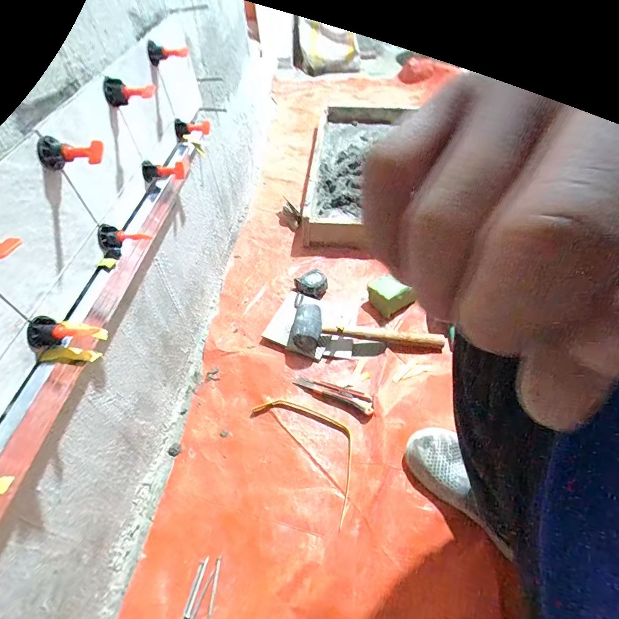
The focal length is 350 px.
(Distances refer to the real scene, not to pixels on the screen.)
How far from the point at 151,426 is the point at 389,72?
69.34 inches

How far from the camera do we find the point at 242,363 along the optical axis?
76.7cm

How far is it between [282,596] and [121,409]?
1.207ft

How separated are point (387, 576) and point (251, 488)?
25.0 cm

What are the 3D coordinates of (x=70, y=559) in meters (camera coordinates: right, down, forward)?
(-0.306, 0.320, 0.454)

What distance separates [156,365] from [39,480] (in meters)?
0.27

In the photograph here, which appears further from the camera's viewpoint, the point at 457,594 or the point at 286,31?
the point at 286,31

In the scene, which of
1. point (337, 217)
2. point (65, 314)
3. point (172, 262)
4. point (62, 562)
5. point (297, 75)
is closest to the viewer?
point (65, 314)

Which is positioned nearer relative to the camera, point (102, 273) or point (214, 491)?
point (102, 273)

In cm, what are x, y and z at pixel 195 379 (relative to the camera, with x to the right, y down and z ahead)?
(-24.7, 15.1, 76.5)

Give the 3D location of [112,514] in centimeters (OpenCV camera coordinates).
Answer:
(-29.9, 31.0, 53.7)

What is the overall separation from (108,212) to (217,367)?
1.336 feet

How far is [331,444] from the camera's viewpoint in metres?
0.66

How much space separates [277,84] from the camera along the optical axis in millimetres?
1735

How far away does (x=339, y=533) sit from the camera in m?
0.57

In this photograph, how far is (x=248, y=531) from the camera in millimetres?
580

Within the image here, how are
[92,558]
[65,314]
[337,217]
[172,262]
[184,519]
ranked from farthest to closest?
[337,217] > [172,262] > [184,519] > [92,558] > [65,314]

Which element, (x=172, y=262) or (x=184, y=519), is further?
(x=172, y=262)

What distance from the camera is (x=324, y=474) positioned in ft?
2.08

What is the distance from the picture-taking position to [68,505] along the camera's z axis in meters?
0.45

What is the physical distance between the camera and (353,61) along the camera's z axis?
1.71m

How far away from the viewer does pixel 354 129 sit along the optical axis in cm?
136.5

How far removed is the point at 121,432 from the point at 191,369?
0.790ft
